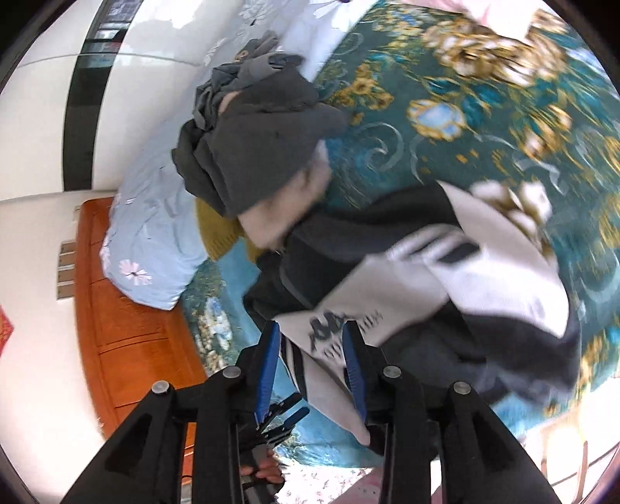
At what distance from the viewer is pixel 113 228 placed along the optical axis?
769 mm

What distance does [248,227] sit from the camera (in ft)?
1.22

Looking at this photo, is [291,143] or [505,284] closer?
[505,284]

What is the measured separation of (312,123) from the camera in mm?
281

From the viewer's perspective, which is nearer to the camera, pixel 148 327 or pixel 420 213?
pixel 420 213

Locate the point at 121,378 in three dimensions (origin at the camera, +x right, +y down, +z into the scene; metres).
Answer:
(-0.816, 0.497, 0.705)

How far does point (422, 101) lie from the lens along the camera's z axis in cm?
25.5

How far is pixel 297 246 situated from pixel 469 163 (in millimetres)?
277

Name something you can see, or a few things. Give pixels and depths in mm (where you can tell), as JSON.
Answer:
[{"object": "orange wooden headboard", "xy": [128, 330], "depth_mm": 839}, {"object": "pale blue flowered quilt", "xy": [155, 233], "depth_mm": 723}, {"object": "printed logo", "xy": [328, 324]}]

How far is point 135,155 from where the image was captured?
119.4 centimetres

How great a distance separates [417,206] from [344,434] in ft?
1.52

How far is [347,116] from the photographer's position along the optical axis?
34.9 centimetres

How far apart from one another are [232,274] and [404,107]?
23.31 inches

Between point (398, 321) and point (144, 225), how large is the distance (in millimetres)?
867

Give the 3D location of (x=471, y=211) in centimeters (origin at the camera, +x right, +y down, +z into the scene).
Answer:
(18.7, -6.0, 21.8)

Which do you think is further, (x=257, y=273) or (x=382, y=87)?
(x=257, y=273)

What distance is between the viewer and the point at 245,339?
64.5cm

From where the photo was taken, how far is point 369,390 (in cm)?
7.6
